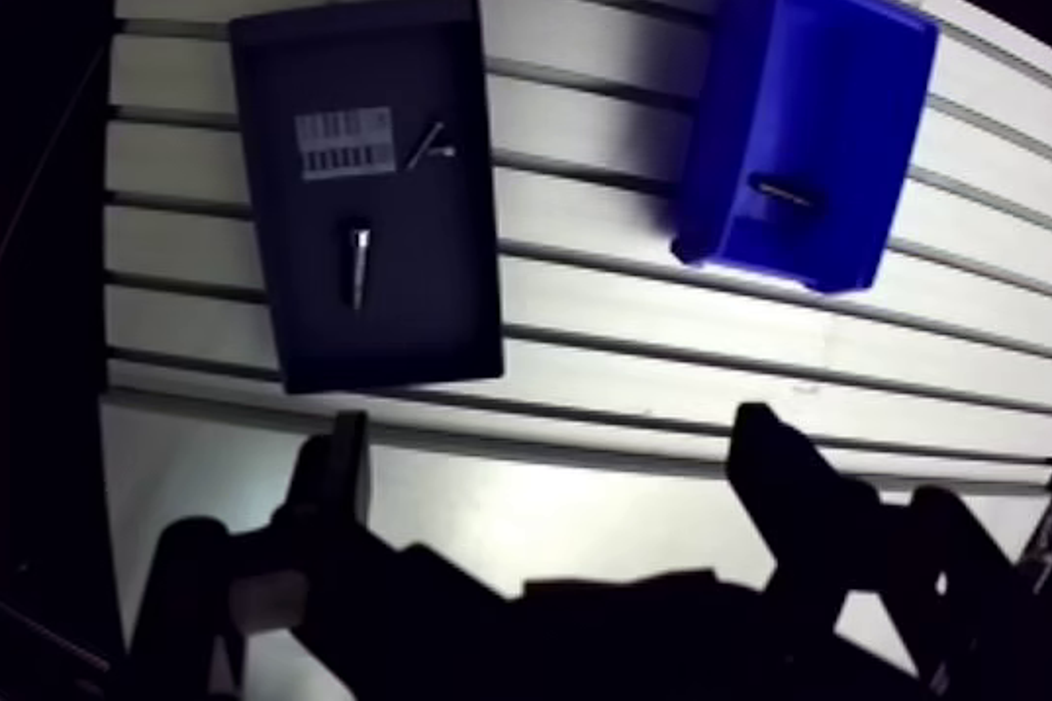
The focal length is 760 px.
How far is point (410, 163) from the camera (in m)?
0.39
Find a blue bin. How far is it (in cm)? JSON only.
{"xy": [849, 85], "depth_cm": 36.9}
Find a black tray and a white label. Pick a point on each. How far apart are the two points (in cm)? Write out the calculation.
Black tray: pixel (396, 337), depth ≈ 43.7 cm
White label: pixel (345, 147), depth ≈ 39.3 cm
Difference across the image ≈ 10.5 cm
Depth difference = 43.7 - 39.3 = 4.4 cm
Total distance = √(difference across the image² + depth difference²) = √(10.5² + 4.4²) = 11.4 cm
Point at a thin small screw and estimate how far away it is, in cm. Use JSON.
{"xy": [424, 147], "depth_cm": 38.9}
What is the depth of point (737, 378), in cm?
45.8
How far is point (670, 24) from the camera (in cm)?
37.2
